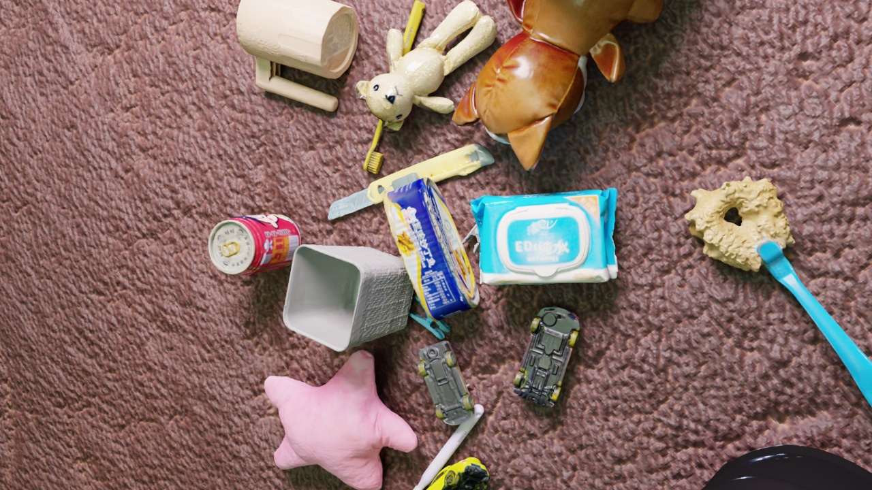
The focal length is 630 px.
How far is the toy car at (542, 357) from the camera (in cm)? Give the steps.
Edge pixels: (562, 308), (531, 401)
True size ≈ 10.1 cm
Size in the image = √((562 - 531)² + (401 - 308)²) = 98 px
Distance from the camera = focal length · true size / size in the image = 630 · 10.1 / 98 = 64.9 cm
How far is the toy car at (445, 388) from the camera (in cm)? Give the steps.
Edge pixels: (429, 345), (461, 423)
True size ≈ 9.3 cm
Size in the image = √((461 - 429)² + (423 - 345)²) = 84 px
Distance from the camera = focal length · true size / size in the image = 630 · 9.3 / 84 = 69.8 cm
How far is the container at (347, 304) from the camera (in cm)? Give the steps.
Edge pixels: (285, 296), (413, 296)
True size ≈ 13.5 cm
Size in the image = 413 - 285 = 128 px
Distance from the camera = focal length · true size / size in the image = 630 · 13.5 / 128 = 66.4 cm
